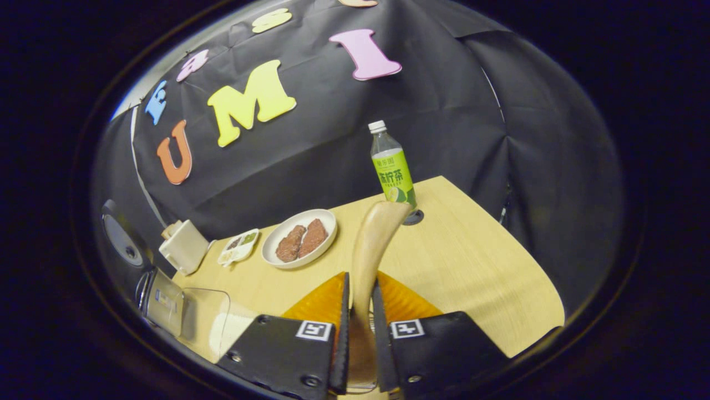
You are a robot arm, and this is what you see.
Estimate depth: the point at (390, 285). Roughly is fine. Somewhere near 12 centimeters.
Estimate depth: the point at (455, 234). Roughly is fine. Somewhere near 26 centimeters.
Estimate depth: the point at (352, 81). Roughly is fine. Somewhere near 43 centimeters.
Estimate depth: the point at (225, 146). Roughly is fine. Somewhere near 50 centimeters.
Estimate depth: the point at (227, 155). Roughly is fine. Somewhere near 52 centimeters.
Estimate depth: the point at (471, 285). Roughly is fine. Somewhere near 17 centimeters.
